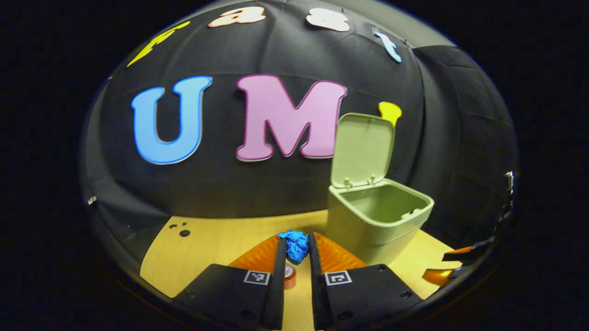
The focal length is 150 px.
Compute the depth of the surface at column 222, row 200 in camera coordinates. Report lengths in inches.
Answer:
19.4 in from the camera.
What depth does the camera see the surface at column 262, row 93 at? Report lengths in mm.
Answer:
That's 390 mm.
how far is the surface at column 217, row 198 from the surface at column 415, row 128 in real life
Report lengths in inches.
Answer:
Roughly 40.6 in in a straight line.
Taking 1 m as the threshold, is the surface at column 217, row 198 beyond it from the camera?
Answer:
nope
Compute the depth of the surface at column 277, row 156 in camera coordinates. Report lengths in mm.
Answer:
Approximately 477 mm.
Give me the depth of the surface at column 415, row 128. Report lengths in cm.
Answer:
It's roughly 58.1 cm from the lens.
